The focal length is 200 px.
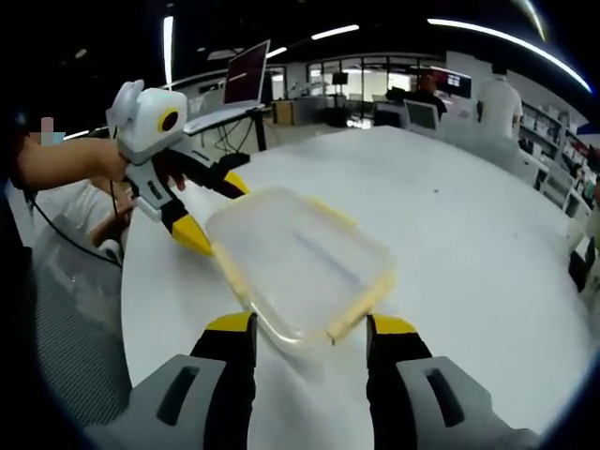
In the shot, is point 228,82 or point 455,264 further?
point 228,82

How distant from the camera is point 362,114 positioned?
4366 mm

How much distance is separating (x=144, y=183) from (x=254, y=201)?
0.130 metres

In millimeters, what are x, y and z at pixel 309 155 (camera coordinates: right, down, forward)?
(4, -204, 527)

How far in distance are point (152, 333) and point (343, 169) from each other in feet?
1.532

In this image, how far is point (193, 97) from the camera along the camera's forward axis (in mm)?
4106

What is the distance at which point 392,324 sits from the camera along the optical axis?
0.089 metres

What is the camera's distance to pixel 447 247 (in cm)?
23.0

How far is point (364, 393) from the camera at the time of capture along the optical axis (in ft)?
0.378

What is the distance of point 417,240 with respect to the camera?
246 millimetres

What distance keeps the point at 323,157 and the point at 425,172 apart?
0.271m

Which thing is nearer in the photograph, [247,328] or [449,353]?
[247,328]

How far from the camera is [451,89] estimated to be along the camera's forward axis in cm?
177.3

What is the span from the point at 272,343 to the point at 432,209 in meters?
0.321

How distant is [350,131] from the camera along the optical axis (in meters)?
0.769

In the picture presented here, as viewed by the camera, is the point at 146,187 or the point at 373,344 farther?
the point at 146,187

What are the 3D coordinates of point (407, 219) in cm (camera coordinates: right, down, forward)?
(15.4, -1.3, 28.2)
